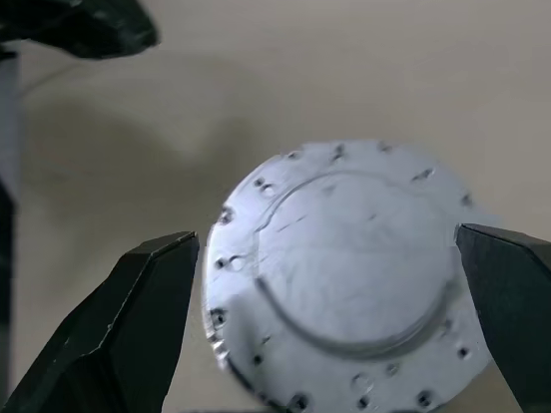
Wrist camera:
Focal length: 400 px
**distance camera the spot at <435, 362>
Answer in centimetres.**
About 10.2 cm.

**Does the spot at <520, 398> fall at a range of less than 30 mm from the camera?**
no

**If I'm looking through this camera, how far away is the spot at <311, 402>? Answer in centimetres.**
Close to 10.1 cm.

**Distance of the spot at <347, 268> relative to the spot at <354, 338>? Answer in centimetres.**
I'd say 1.9 cm.

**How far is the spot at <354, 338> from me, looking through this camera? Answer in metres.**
Around 0.106 m.

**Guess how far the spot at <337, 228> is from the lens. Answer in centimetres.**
11.5 cm from the camera.

